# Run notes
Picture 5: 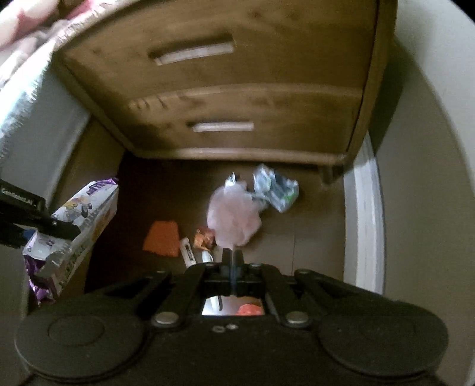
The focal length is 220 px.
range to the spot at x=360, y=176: 37.3 centimetres.
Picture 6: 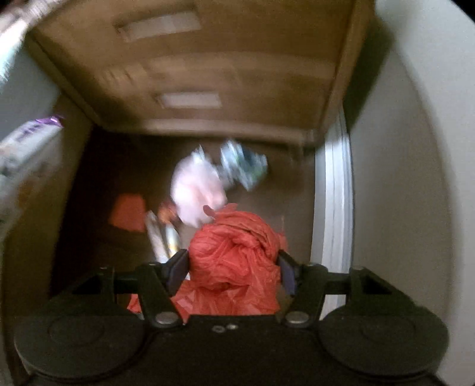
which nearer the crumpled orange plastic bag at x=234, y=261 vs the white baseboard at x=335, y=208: The crumpled orange plastic bag.
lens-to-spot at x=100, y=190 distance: 45.1 centimetres.
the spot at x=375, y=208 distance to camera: 26.7 centimetres.
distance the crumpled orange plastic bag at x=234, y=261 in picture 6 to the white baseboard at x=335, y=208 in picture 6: 28.6 centimetres.
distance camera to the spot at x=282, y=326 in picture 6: 5.4 centimetres.
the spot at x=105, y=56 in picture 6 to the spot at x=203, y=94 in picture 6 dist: 16.3 centimetres.
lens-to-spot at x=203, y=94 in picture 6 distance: 30.2 centimetres.
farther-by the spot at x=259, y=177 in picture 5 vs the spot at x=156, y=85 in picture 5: 17.7 centimetres.
